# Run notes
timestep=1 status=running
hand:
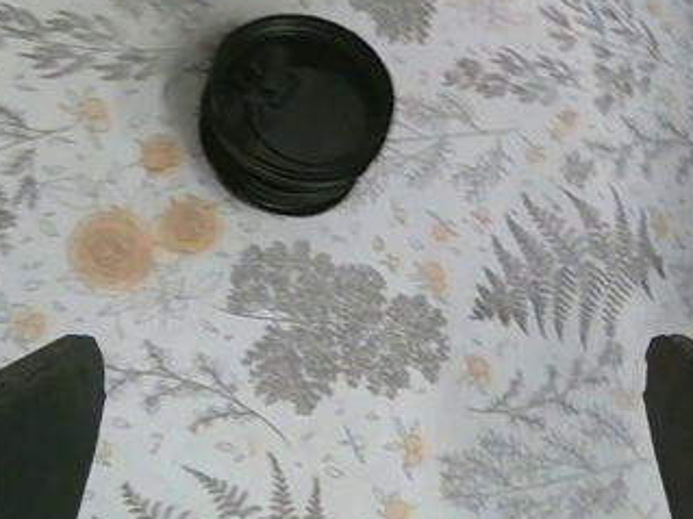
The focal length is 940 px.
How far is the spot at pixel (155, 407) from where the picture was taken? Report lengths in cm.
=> Roughly 45.2 cm.
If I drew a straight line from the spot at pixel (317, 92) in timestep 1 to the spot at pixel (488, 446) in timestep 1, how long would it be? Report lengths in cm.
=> Roughly 21.8 cm.
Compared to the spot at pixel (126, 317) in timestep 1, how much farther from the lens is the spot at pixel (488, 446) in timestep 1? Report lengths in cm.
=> Roughly 7.2 cm.
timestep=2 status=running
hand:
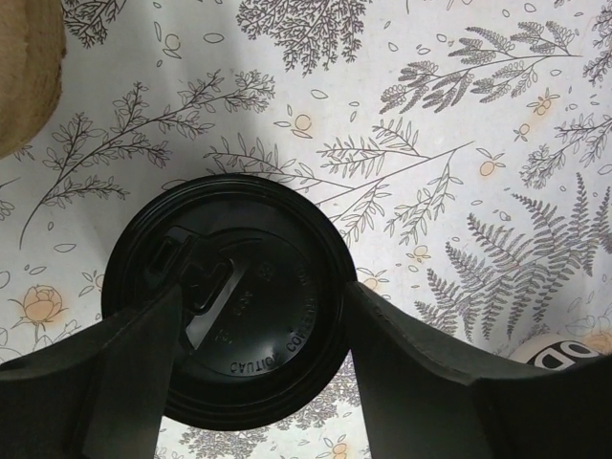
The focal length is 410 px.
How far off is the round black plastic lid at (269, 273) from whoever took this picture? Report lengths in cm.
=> Roughly 15.0 cm.
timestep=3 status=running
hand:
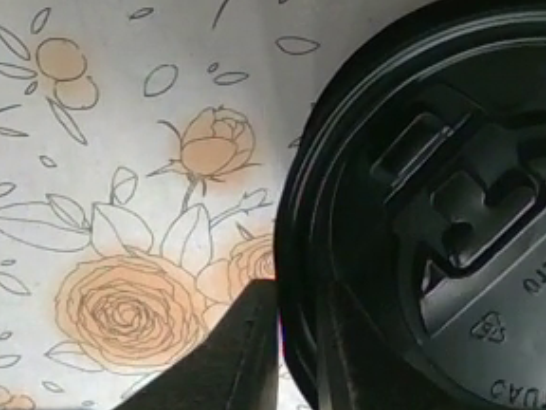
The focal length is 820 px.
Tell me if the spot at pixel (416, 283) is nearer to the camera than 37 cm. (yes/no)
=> Yes.
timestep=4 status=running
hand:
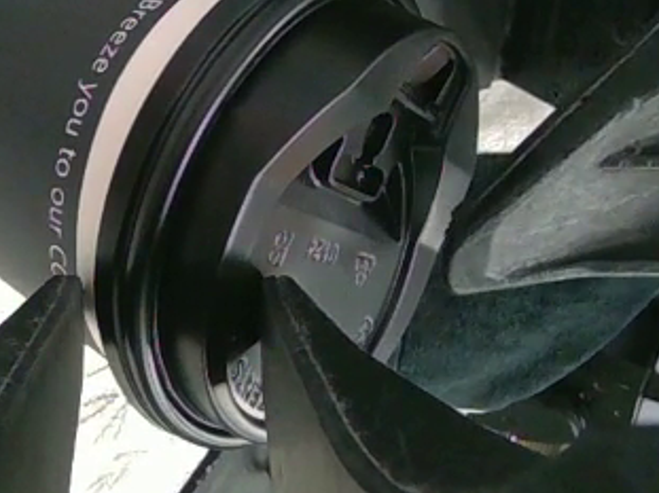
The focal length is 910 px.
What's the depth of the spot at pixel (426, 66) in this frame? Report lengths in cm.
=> Roughly 15.4 cm.
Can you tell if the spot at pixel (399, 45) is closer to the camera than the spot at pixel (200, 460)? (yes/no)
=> Yes.
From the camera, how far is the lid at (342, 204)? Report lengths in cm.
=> Roughly 15.0 cm.
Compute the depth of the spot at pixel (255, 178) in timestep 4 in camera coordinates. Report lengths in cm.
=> Roughly 12.8 cm.
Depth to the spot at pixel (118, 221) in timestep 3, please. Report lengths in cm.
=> Roughly 20.0 cm.
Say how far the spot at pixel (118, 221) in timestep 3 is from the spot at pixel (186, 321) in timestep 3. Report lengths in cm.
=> Roughly 3.5 cm.
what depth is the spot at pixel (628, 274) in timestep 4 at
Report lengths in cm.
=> Roughly 18.7 cm.
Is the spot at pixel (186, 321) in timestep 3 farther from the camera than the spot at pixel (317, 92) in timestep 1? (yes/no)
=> No.
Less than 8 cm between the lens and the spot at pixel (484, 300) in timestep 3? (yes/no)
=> No.
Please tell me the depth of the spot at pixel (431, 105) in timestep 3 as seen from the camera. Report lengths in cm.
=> Roughly 15.1 cm.
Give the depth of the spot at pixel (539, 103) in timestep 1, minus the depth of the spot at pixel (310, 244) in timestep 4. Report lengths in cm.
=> 44.6 cm.
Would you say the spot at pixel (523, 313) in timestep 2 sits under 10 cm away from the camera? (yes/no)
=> No.
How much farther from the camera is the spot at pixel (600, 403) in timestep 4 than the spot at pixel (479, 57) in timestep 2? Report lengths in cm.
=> 22.0 cm.
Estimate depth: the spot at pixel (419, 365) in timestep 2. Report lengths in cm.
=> Roughly 7.5 cm.
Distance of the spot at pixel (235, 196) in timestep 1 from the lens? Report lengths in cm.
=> Roughly 47.1 cm.
